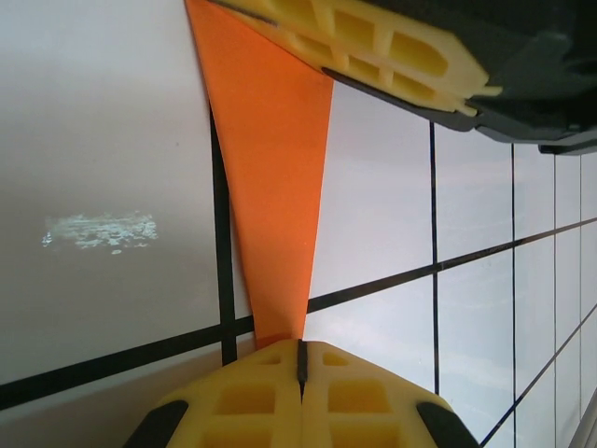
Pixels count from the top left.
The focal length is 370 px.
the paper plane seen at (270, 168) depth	8.8 cm
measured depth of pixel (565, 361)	32.1 cm
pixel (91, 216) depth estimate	6.5 cm
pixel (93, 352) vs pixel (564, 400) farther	pixel (564, 400)
